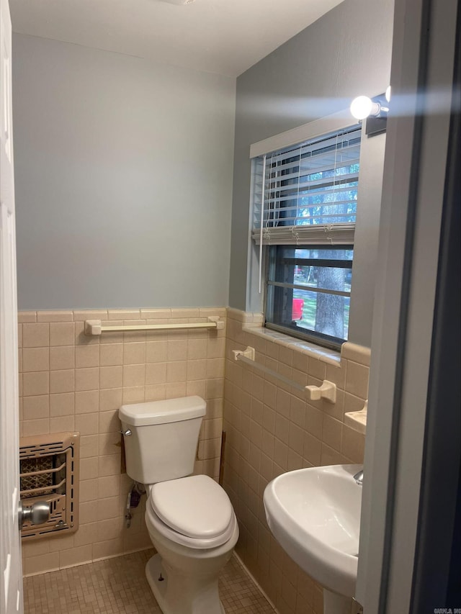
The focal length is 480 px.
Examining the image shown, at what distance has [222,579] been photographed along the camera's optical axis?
7.76 feet

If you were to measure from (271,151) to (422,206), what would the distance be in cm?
183

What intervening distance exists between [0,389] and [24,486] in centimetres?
176

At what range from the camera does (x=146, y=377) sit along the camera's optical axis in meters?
2.49

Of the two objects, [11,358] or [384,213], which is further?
[11,358]

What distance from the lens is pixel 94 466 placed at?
242 centimetres

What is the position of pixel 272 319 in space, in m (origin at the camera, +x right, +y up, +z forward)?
(0.22, -0.06, 2.46)

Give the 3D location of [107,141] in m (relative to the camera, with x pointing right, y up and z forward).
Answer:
(-0.59, 0.79, 2.30)

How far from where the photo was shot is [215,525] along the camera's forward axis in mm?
1952

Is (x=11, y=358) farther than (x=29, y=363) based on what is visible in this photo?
No

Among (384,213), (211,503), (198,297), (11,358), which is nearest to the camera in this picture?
(384,213)

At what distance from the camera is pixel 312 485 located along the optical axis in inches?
61.9

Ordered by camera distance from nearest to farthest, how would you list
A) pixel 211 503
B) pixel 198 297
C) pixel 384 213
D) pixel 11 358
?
pixel 384 213, pixel 11 358, pixel 211 503, pixel 198 297

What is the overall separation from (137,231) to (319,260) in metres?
0.92

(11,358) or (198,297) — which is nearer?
(11,358)

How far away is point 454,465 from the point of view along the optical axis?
50cm

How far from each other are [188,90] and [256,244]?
2.79 feet

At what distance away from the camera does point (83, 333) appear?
2.33 m

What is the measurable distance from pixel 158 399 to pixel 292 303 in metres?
0.87

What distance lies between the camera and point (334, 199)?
1.94m

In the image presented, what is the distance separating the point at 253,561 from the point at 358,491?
45.9 inches

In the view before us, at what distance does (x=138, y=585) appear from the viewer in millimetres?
2301

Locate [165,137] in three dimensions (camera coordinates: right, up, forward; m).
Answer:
(-0.33, 0.85, 2.42)
